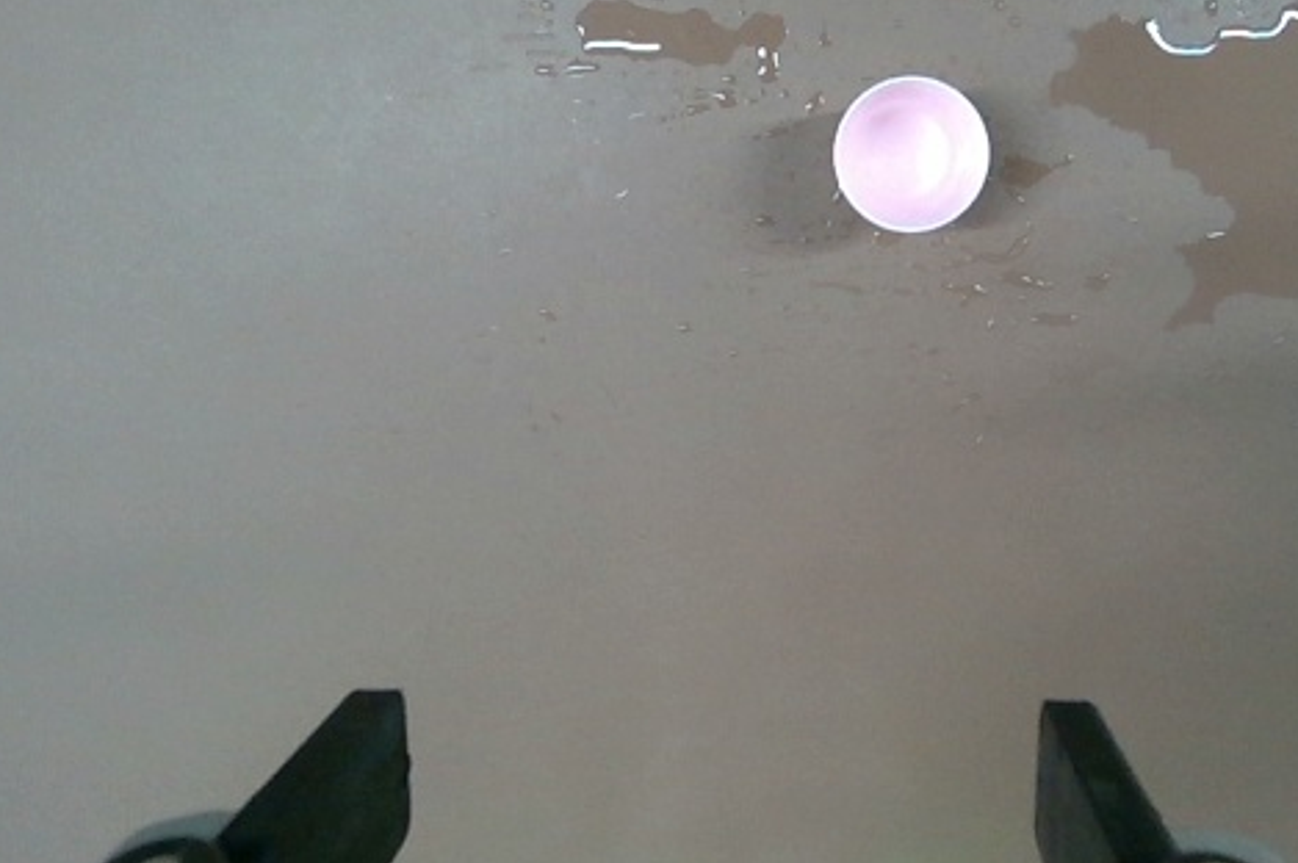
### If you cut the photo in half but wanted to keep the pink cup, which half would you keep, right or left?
right

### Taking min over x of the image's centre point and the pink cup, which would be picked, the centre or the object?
the centre

